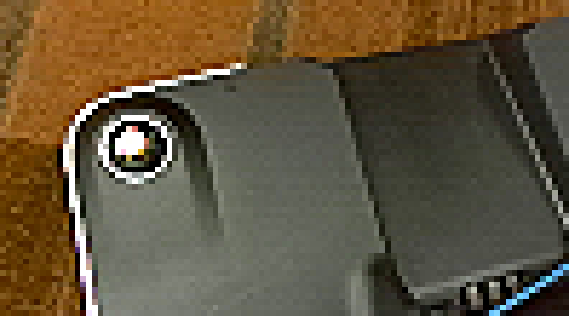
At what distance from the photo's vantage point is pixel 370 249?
1.354 feet

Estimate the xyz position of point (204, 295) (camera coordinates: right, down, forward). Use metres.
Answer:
(-0.060, 0.106, 0.408)

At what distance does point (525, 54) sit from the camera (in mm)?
489

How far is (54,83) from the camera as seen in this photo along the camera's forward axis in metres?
0.692

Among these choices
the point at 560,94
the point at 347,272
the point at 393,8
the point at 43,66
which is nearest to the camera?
the point at 347,272

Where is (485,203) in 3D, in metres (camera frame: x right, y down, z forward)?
(0.188, 0.043, 0.467)

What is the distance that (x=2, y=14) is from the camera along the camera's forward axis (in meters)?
0.735

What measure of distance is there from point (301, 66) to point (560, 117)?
24.9 centimetres

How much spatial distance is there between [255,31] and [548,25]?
0.298 metres

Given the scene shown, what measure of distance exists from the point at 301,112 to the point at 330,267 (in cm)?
13.2

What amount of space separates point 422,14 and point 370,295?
325 millimetres

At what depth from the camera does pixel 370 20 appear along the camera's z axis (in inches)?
22.35

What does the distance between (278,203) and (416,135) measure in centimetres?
15.6

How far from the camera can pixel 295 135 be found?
0.441 metres

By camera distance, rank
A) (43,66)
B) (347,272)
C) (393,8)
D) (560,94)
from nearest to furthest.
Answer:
(347,272), (560,94), (393,8), (43,66)

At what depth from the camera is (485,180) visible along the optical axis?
0.474 meters

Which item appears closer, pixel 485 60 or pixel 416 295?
pixel 416 295

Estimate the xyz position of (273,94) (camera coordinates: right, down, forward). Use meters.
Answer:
(-0.008, -0.053, 0.450)

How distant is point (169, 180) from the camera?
426mm

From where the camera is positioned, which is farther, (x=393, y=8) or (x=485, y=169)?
(x=393, y=8)

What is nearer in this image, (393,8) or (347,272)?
(347,272)

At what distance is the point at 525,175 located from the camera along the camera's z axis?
0.480 metres

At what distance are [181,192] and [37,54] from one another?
0.403 metres
